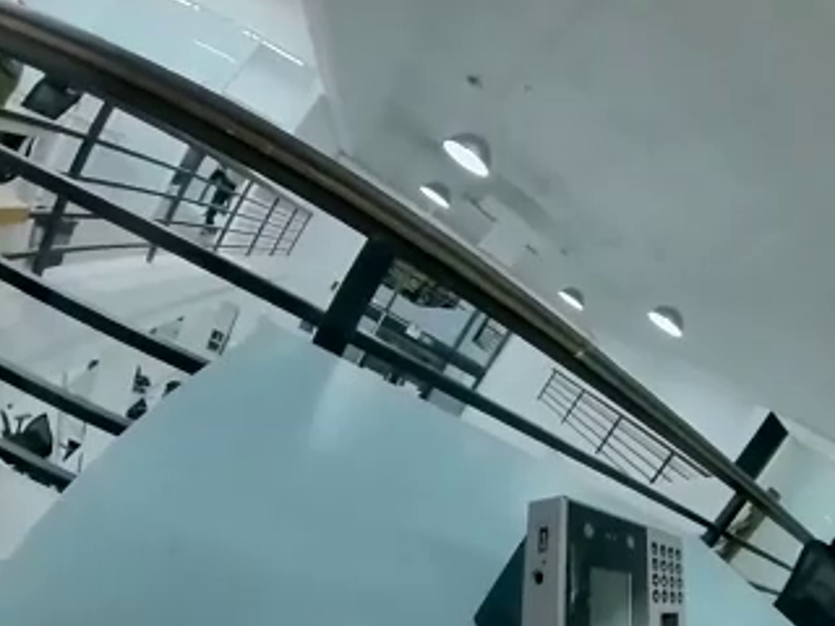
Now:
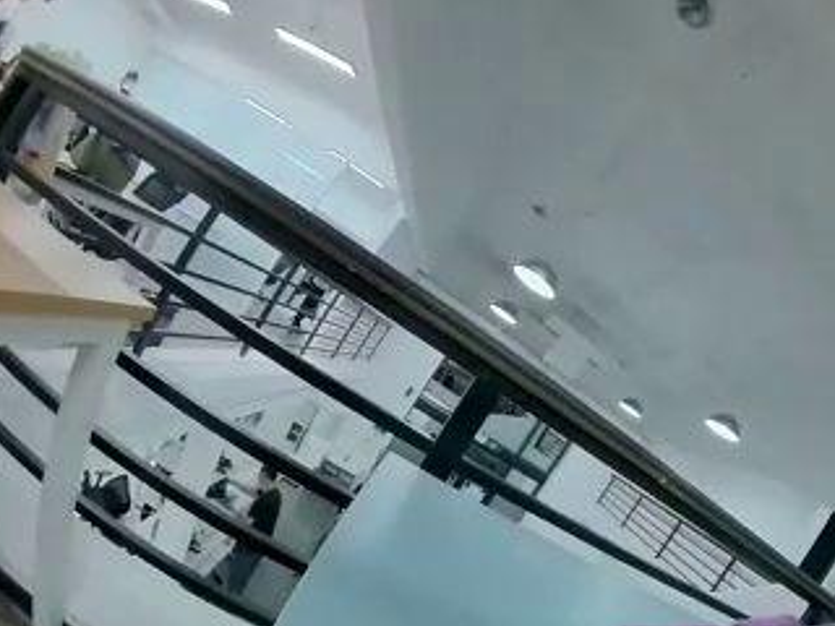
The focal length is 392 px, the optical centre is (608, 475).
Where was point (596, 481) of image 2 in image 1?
[537, 375]
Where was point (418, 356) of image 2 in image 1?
[344, 244]
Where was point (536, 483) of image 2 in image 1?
[475, 378]
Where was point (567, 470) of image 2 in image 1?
[507, 364]
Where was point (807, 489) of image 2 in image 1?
[747, 387]
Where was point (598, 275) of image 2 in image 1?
[539, 152]
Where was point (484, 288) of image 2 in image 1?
[412, 167]
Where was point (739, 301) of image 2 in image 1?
[690, 187]
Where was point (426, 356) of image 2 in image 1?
[352, 243]
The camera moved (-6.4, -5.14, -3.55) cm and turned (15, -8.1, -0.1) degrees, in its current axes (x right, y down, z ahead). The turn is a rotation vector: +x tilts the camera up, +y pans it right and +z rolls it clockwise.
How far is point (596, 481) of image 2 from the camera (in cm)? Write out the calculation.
Same point in image 1: (537, 375)
Lens distortion: small
Corrected for the turn = (537, 375) rotated by (-15, 8.1, 0.1) degrees = (595, 480)
Shift in x = 595 - 596 = -1 px, too small to triangulate
Estimated depth ~ 760.0 cm
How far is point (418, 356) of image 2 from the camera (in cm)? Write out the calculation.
Same point in image 1: (344, 244)
Lens distortion: too large to triangulate
Estimated depth ~ 609.2 cm
